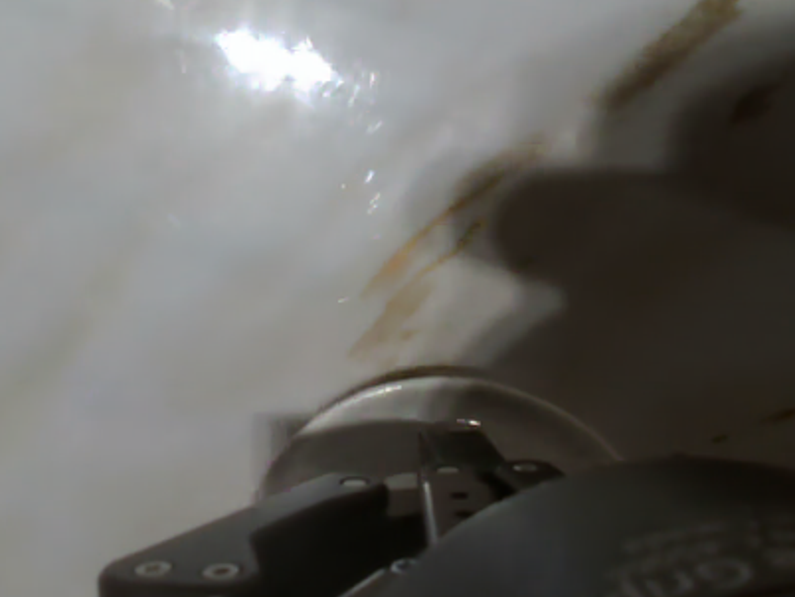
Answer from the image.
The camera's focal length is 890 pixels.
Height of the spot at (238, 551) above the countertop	12 centimeters.
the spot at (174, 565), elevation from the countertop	12 centimeters.
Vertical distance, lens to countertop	22 centimeters.
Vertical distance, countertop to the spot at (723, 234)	0 centimeters.
